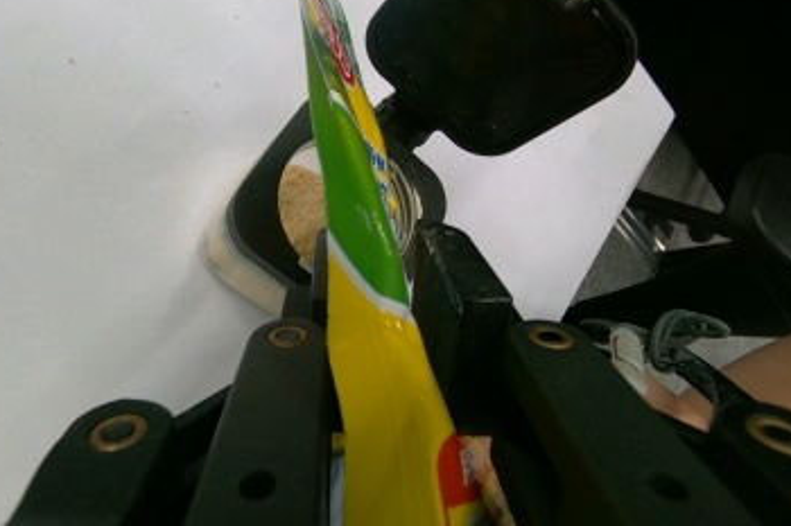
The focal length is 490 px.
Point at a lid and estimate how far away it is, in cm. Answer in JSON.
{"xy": [496, 57], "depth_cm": 16.5}
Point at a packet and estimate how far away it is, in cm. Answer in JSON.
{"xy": [410, 486], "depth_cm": 6.7}
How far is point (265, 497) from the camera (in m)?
0.053
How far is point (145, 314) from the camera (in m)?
0.227
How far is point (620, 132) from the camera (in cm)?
38.2
